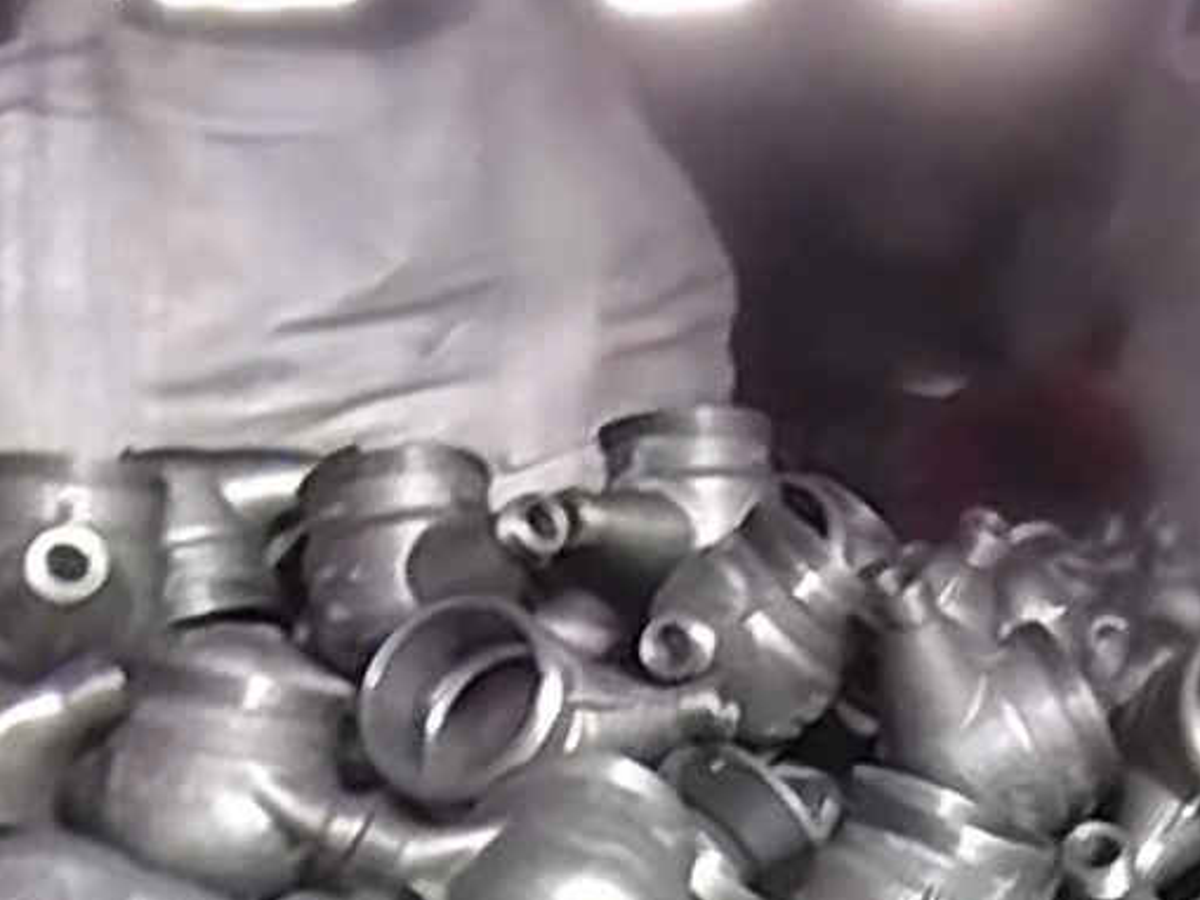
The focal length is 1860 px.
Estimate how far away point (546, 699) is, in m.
0.667
